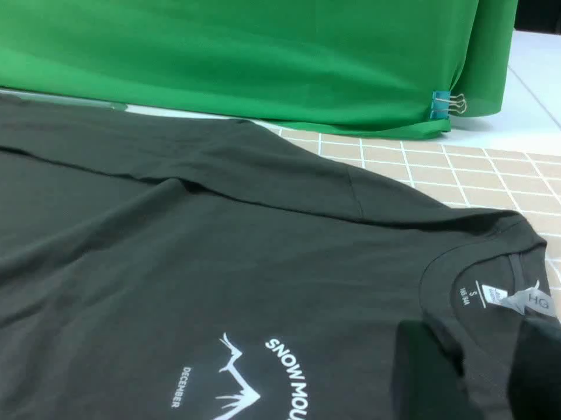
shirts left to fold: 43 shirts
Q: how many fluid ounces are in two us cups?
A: two us cups is 16 us fluid ounces.
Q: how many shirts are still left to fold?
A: there are 43 shirts left to fold.
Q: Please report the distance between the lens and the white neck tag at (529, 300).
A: around 37cm
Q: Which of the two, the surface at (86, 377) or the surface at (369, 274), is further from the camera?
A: the surface at (369, 274)
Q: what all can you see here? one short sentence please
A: there's a dark grey shirt with white print, a green cloth, a blue binder clip, a tan surface with a white grid and dark gripper fingers.
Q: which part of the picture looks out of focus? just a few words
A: the dark gripper fingers at the bottom right
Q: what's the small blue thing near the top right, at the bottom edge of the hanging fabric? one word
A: clip
